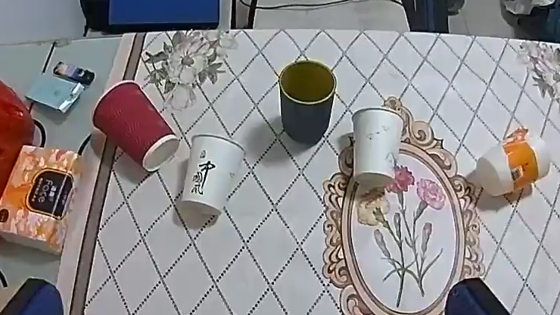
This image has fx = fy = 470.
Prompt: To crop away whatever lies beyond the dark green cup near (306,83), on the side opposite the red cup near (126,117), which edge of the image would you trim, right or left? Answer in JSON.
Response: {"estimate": "right"}

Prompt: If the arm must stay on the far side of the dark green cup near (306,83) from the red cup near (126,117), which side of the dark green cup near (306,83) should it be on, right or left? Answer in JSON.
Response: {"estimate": "right"}

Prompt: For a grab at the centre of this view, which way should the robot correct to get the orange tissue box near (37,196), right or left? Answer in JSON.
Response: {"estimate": "left"}

